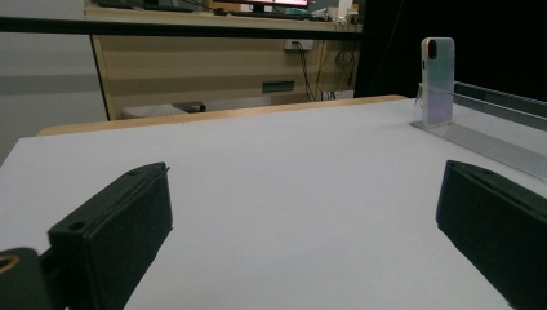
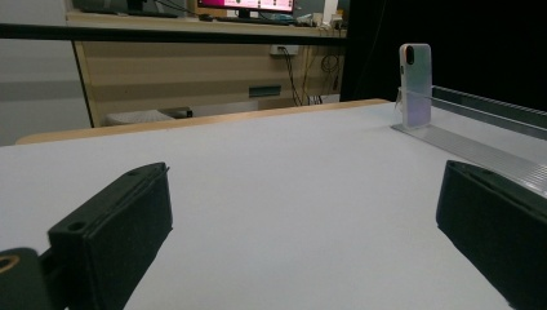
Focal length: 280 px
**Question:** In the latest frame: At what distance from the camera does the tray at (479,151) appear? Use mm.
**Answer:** 413

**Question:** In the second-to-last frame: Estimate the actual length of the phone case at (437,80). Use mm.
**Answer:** 151

